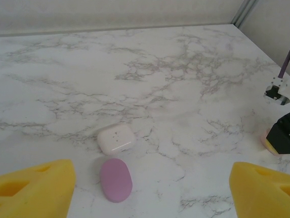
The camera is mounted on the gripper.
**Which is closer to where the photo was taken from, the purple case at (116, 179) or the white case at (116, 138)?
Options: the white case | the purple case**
the purple case

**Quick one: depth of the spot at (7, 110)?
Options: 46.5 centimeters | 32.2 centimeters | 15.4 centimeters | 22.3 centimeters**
32.2 centimeters

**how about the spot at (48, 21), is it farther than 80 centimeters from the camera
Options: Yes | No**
No

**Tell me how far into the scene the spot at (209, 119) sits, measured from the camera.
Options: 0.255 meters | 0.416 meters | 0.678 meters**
0.416 meters

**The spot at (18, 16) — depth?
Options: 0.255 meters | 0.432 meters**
0.432 meters

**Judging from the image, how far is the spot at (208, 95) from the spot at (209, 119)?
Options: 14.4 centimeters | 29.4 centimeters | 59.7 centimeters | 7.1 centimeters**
7.1 centimeters

